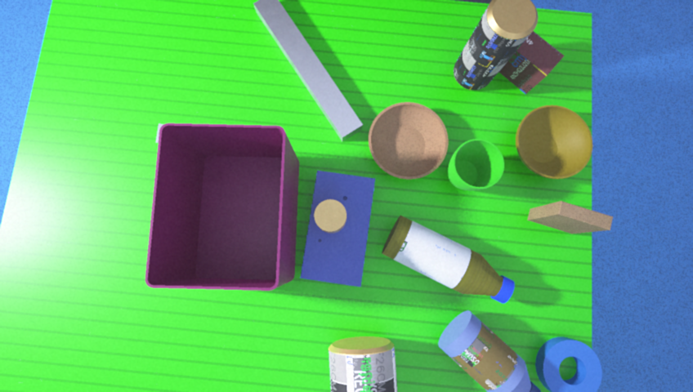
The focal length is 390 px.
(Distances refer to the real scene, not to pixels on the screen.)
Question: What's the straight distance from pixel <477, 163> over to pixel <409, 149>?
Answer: 88 millimetres.

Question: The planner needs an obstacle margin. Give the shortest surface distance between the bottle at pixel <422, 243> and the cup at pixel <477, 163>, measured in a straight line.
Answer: 62 millimetres.

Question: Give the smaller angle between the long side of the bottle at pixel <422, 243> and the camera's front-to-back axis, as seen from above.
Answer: 66 deg.

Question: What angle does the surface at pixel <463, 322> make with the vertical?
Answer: 1 deg.

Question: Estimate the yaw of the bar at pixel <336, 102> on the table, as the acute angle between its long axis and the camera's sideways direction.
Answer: 57 deg.

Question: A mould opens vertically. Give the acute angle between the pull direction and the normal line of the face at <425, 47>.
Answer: 0 deg.

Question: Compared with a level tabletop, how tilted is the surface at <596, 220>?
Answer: 1 deg.

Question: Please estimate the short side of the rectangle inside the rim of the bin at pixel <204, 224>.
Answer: 121 millimetres.

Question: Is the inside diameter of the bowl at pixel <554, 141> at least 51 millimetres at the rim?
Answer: Yes.

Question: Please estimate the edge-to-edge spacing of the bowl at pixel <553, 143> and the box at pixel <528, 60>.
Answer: 30 millimetres.

